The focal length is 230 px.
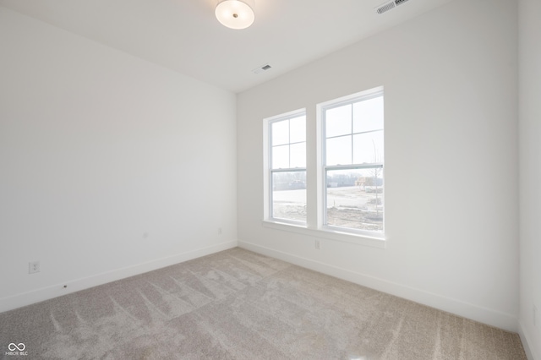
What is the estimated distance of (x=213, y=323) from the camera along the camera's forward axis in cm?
206

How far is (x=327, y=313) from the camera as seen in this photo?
2.20m

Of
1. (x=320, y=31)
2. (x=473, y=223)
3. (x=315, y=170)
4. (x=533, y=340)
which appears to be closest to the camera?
(x=533, y=340)

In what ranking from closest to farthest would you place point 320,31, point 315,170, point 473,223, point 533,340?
point 533,340
point 473,223
point 320,31
point 315,170

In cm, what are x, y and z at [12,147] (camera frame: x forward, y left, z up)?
(231, 262, 33)

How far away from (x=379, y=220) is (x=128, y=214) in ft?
10.8

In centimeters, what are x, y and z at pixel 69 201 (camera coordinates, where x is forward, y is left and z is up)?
(264, 232, -25)

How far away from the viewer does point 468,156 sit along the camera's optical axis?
2.11m

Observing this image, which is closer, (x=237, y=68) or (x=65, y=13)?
(x=65, y=13)

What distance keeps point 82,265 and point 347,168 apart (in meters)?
3.48

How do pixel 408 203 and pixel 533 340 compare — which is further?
pixel 408 203

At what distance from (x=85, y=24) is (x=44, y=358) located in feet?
10.4

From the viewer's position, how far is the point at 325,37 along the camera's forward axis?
274cm

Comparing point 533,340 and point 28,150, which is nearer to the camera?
point 533,340

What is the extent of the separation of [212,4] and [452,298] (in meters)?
3.66

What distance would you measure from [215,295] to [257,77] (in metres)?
3.24

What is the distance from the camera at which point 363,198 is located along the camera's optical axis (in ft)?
9.54

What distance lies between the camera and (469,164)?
2105mm

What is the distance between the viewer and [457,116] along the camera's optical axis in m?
2.16

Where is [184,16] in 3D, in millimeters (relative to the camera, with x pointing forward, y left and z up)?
(2377, 894, 1705)

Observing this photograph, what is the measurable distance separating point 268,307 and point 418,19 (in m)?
3.37

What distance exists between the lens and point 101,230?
2871mm

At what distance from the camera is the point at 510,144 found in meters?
1.93
